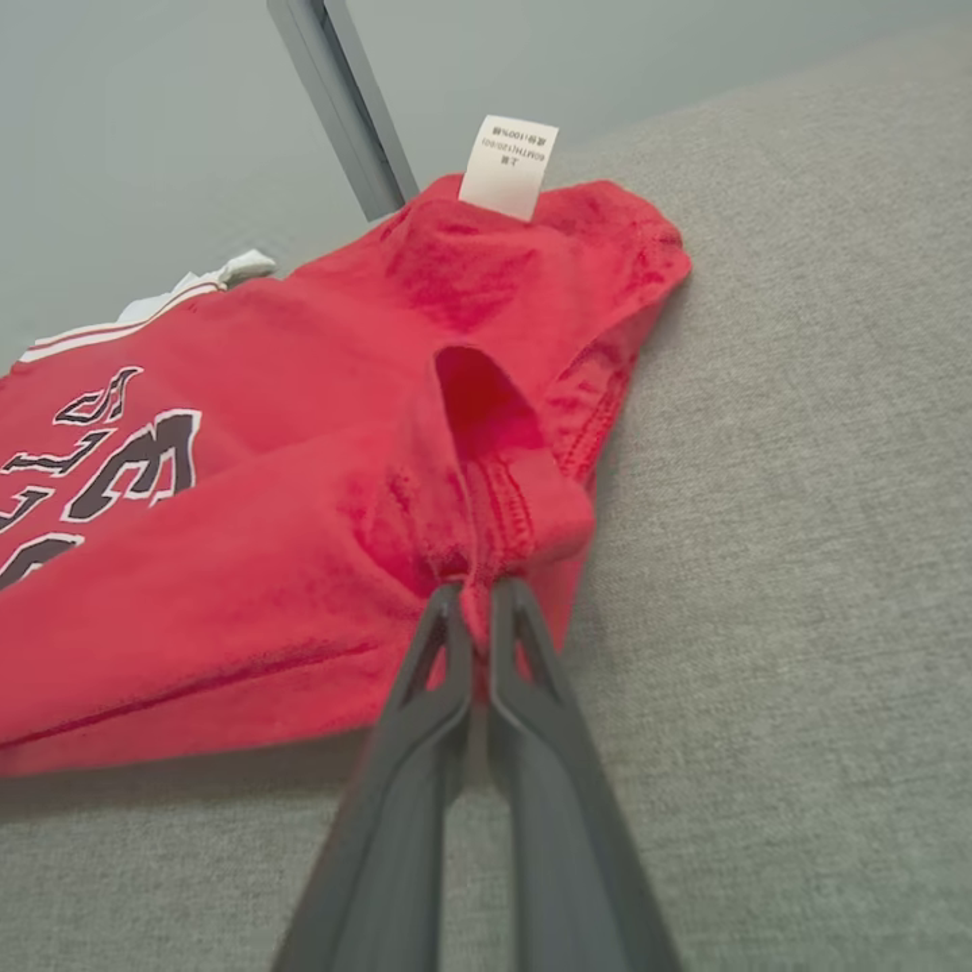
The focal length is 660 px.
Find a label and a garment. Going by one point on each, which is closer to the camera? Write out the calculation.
Label: pixel (512, 146), depth ≈ 21.5 cm
Garment: pixel (134, 558), depth ≈ 14.4 cm
Compare the depths: 14.4 < 21.5
Closer to the camera: garment
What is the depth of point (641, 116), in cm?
62.4
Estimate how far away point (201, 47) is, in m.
0.605
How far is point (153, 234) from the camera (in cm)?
72.6
